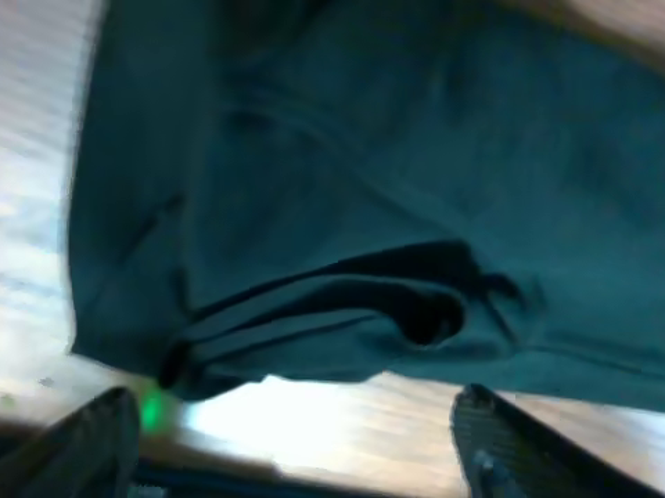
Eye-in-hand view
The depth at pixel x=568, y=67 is 0.165 m.
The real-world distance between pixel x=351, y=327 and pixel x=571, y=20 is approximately 0.147 m.
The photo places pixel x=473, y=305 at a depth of 0.198 m.
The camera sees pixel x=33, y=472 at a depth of 0.061 m.
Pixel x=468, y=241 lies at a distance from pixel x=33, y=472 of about 0.161 m.
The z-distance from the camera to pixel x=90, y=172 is 0.183 m.
